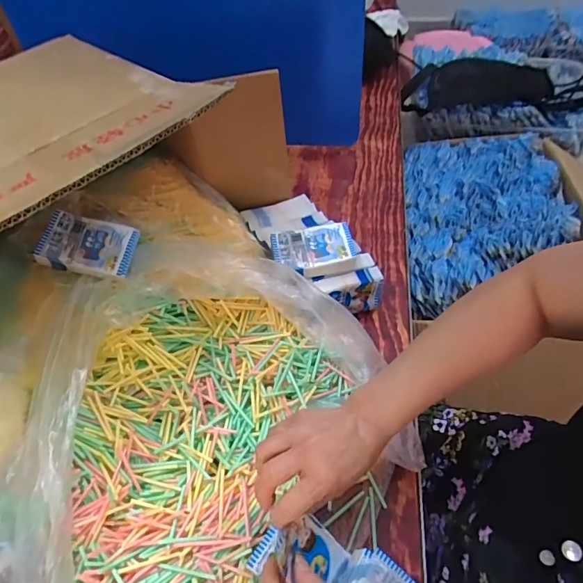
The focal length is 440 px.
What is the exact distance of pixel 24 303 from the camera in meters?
0.52

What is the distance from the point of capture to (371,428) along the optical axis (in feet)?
1.29

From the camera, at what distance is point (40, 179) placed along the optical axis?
404mm

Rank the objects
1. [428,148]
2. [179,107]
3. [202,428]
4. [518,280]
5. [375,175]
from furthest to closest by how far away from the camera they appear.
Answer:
[428,148] > [375,175] > [202,428] > [179,107] > [518,280]

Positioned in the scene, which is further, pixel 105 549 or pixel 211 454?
pixel 211 454

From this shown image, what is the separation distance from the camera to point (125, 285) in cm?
54.8

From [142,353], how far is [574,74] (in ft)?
4.33

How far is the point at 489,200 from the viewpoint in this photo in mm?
897

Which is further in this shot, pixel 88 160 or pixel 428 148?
pixel 428 148

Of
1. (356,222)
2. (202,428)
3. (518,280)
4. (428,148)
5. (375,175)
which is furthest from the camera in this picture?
(428,148)

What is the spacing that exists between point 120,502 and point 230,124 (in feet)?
1.53

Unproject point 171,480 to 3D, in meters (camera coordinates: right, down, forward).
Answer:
(-0.133, 0.209, 0.491)

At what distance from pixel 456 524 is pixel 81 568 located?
39.5 cm

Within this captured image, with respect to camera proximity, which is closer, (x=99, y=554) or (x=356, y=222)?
(x=99, y=554)

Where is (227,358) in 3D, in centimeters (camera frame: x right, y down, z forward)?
(-7.9, 8.4, 55.2)

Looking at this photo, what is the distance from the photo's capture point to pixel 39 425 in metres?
0.42

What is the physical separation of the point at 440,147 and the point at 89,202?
2.556ft

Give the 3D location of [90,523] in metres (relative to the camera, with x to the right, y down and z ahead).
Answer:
(-0.202, 0.233, 0.446)

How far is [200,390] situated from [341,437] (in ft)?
0.69

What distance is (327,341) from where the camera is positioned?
539 millimetres

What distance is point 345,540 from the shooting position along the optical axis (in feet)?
1.54

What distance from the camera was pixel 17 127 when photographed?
1.604 feet

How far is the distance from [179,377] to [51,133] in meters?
0.31
